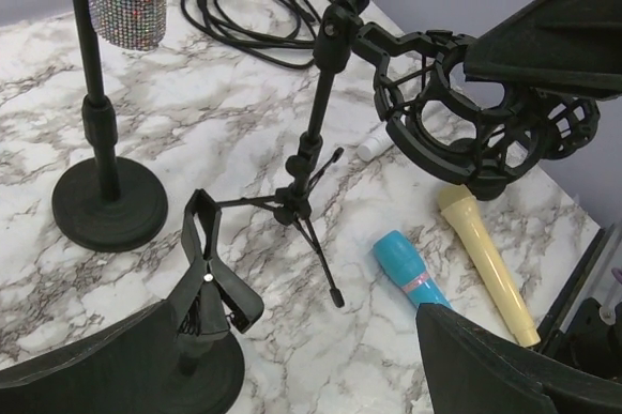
> Distance between end-effector fingertips and the short stand near (110, 203), in inches?
13.7 in
> Should the hand be moved left or right to match up with the small black tripod stand near (340, 26)?
right
> Camera view: the blue microphone near (400, 261) left or right of the gripper?
right
